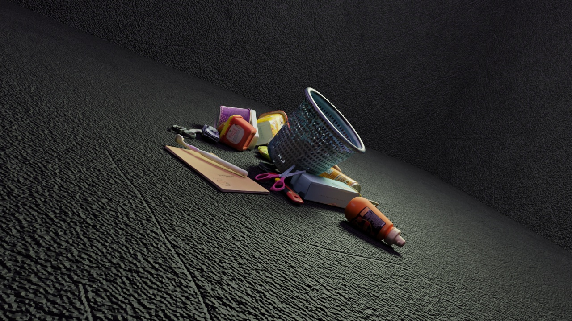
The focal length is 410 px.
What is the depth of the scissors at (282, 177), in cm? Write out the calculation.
Opposite edges: (255, 179), (305, 171)
Physical size across the line of sight ~ 12.3 cm
Size in pixels = sqrt((305 - 255)**2 + (179 - 171)**2) = 51 px
Distance from the camera = focal length * physical size / size in pixels = 410 * 12.3 / 51 = 98.9 cm
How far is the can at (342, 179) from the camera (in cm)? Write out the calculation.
Opposite edges: (321, 174), (360, 191)
Physical size across the line of sight ~ 12.9 cm
Size in pixels = sqrt((360 - 321)**2 + (191 - 174)**2) = 43 px
Distance from the camera = focal length * physical size / size in pixels = 410 * 12.9 / 43 = 123.0 cm
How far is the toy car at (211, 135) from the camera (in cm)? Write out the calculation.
Opposite edges: (201, 129), (219, 137)
Physical size across the line of sight ~ 5.7 cm
Size in pixels = sqrt((219 - 201)**2 + (137 - 129)**2) = 20 px
Distance from the camera = focal length * physical size / size in pixels = 410 * 5.7 / 20 = 116.8 cm
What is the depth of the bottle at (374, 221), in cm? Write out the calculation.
Opposite edges: (347, 203), (404, 245)
Physical size across the line of sight ~ 15.9 cm
Size in pixels = sqrt((404 - 347)**2 + (245 - 203)**2) = 71 px
Distance from the camera = focal length * physical size / size in pixels = 410 * 15.9 / 71 = 91.8 cm
